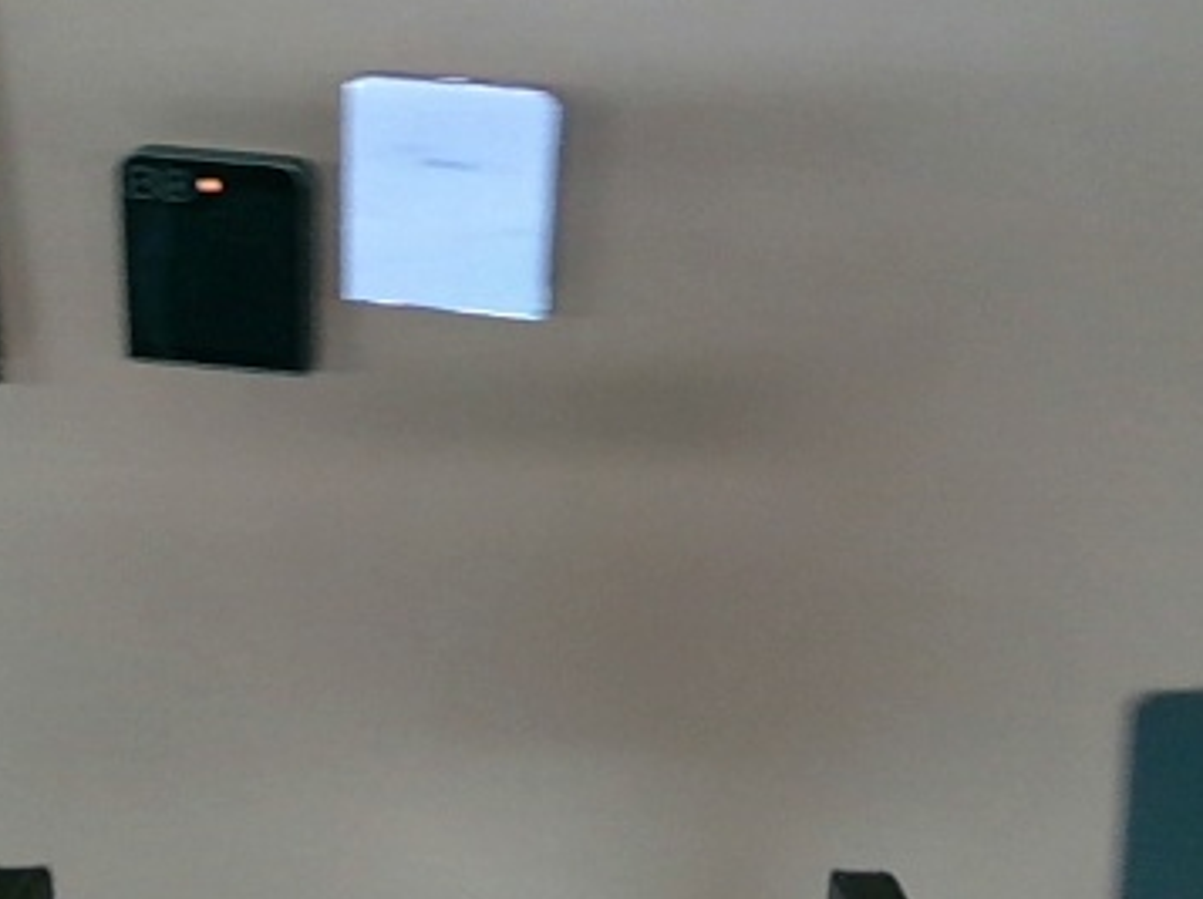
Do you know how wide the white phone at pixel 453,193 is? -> Around 80 millimetres.
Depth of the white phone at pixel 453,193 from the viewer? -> Around 474 millimetres.
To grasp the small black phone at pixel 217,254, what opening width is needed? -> Around 73 millimetres.
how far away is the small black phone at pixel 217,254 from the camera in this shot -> Around 490 millimetres.
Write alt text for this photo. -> A black item and a white item, both flat with rounded corners, sit side by side on a plain surface, with other dark shapes at the edges.
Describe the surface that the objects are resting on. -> The objects are on a plain, smooth-looking greyish-beige surface.
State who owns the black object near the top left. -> Can't tell from the photo.
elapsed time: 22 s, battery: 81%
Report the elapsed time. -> 22 s
